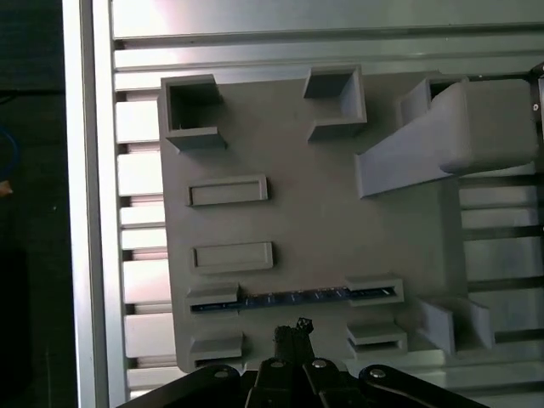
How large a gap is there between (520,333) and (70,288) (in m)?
1.127

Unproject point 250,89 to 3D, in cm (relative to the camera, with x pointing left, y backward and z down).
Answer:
(1.5, -24.6, -8.7)

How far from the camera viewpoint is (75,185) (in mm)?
247

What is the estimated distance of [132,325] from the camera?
0.805 feet

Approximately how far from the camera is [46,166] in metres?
1.040

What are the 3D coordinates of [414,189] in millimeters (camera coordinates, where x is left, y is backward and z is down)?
(-106, -247, -14)

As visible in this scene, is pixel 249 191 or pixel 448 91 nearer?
pixel 448 91

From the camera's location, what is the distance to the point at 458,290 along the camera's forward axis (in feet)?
0.807

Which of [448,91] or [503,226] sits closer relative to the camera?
[448,91]

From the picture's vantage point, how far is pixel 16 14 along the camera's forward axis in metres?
1.069

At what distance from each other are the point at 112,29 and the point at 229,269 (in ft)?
0.659

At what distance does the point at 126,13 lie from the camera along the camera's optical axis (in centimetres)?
25.3

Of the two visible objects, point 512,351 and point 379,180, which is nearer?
point 379,180

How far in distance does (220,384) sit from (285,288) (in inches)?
5.67

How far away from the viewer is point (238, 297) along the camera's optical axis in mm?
231

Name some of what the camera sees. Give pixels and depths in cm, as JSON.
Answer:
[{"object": "grey holder", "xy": [323, 221], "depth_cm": 24.4}]

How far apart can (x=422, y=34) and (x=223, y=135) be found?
17.2 centimetres

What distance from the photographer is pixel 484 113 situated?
108 mm
